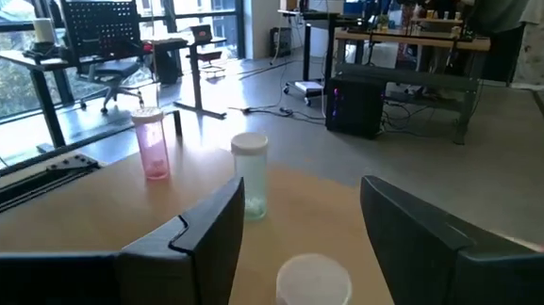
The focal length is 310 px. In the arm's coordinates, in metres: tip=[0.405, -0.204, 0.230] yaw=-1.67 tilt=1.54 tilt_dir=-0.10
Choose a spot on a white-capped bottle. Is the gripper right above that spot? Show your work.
White-capped bottle: pixel (312, 278)
Going straight down, the gripper lands at: (306, 252)
Offset right in the picture ≈ 0.001 m
Offset up in the picture ≈ -0.013 m
Picture right, in the arm's axes = (cos(yaw), sin(yaw)) = (cos(-1.67), sin(-1.67)) = (-0.099, -0.995)
Picture up, in the arm's axes = (-sin(yaw), cos(yaw)) = (0.995, -0.099)
Move = offset right · picture right + offset up · picture up = 0.001 · (-0.099, -0.995) + (-0.013) · (0.995, -0.099) = (-0.013, 0.000) m
New position = tip + move = (0.405, -0.204) + (-0.013, 0.000) = (0.392, -0.204) m
Distance to move = √((-0.013)² + 0.000²) = 0.013 m
Lined up (within 0.02 m)? 0.013 < 0.02, so yes
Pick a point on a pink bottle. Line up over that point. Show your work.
Pink bottle: pixel (152, 142)
Going straight down, the gripper lands at: (306, 252)
Offset right in the picture ≈ -0.125 m
Offset up in the picture ≈ 0.152 m
Picture right, in the arm's axes = (cos(yaw), sin(yaw)) = (cos(-1.67), sin(-1.67)) = (-0.099, -0.995)
Picture up, in the arm's axes = (-sin(yaw), cos(yaw)) = (0.995, -0.099)
Move = offset right · picture right + offset up · picture up = -0.125 · (-0.099, -0.995) + 0.152 · (0.995, -0.099) = (0.164, 0.109) m
New position = tip + move = (0.405, -0.204) + (0.164, 0.109) = (0.569, -0.095) m
Distance to move = √(0.164² + 0.109²) = 0.197 m
Lined up before the move (within 0.02 m)? 0.197 ≥ 0.02, so no
